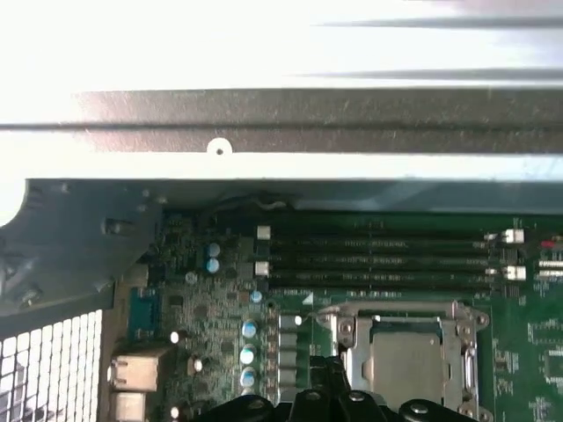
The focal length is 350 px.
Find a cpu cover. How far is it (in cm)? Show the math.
Location: (352, 352)
Edge pixels: (338, 346), (476, 360)
Span in the image = sqrt((476 - 338)^2 + (360 - 346)^2) = 139 px
Physical span ≈ 7.9 cm
Depth = focal length * physical span / span in the image = 350 * 7.9 / 139 = 19.9 cm
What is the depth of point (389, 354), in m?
0.199
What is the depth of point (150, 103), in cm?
7.1
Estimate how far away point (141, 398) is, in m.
0.186
